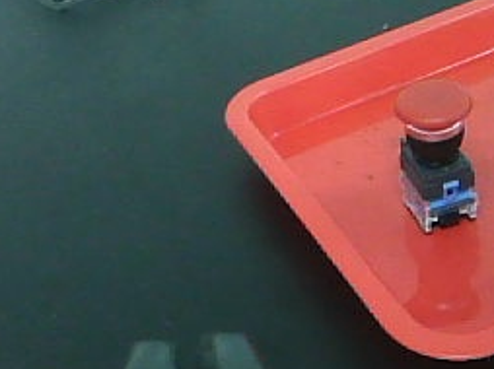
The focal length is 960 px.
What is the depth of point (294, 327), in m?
0.485
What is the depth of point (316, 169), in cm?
58.1
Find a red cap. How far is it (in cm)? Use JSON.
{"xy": [434, 107], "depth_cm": 48.1}
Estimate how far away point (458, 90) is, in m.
0.488
